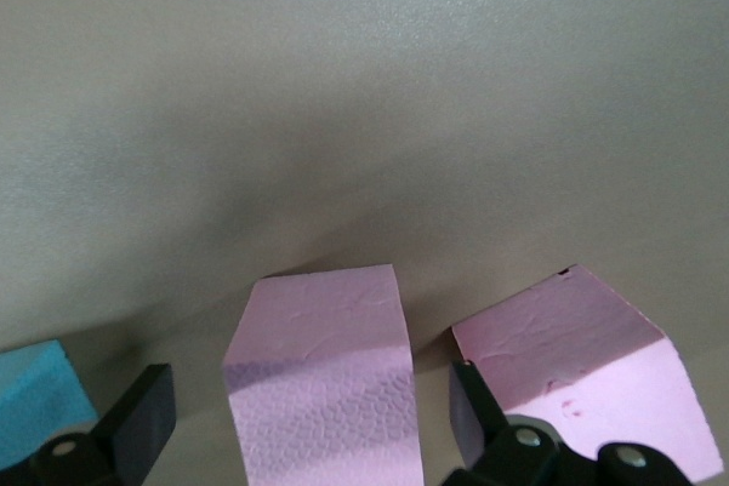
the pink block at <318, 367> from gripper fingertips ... 0.024 m
